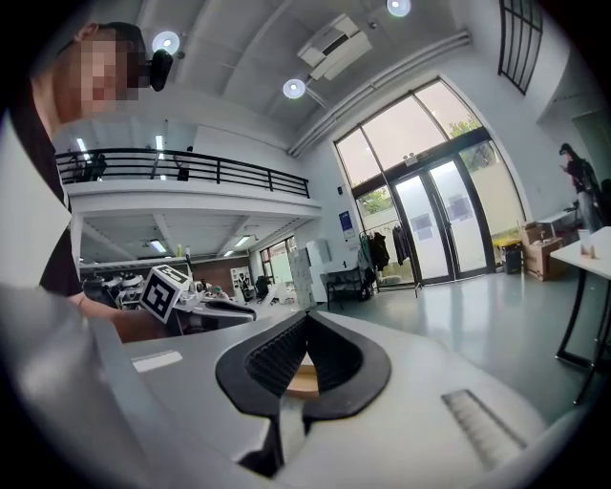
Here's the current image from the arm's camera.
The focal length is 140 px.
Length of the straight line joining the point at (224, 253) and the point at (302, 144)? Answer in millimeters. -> 4886 mm.
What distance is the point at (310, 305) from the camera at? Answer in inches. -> 156.2 in.
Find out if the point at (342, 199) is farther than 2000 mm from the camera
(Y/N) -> Y.
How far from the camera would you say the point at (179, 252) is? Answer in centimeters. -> 183.0 cm.
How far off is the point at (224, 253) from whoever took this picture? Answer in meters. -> 5.269 m.
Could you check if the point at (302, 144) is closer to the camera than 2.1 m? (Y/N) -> N.
